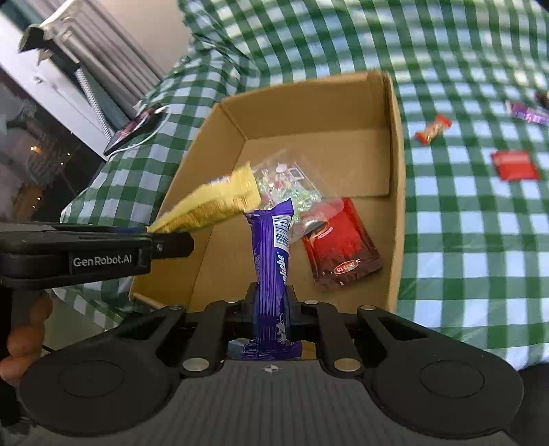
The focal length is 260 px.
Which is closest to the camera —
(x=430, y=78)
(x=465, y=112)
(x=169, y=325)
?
(x=169, y=325)

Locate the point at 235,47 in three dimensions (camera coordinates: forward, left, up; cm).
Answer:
(51.8, 9.0, 45.6)

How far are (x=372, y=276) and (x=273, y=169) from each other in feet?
0.706

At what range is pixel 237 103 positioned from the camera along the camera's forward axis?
38.1 centimetres

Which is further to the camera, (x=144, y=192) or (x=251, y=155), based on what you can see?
(x=251, y=155)

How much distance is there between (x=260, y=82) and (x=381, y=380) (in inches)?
26.17

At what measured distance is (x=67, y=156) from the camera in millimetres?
917

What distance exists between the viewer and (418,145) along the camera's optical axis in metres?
0.332

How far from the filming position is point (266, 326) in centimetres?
11.3

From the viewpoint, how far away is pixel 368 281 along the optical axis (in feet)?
0.851

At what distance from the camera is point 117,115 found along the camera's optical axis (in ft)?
2.347

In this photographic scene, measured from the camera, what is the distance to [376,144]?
0.334 meters

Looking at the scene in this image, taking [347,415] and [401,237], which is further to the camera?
[401,237]

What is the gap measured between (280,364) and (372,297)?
22.1 centimetres

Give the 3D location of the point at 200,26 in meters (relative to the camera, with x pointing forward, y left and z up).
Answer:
(0.475, 0.181, 0.512)

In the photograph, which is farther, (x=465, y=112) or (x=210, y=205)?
(x=465, y=112)

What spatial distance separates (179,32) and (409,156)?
2.906 ft

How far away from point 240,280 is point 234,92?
0.442 meters

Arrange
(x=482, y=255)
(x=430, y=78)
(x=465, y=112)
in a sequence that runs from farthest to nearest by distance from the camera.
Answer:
(x=430, y=78)
(x=465, y=112)
(x=482, y=255)

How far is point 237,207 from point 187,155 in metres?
0.224

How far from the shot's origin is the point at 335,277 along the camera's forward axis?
0.269 m

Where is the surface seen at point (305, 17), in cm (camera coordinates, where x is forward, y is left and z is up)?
(42.0, -7.4, 47.2)

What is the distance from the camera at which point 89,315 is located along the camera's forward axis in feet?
1.280
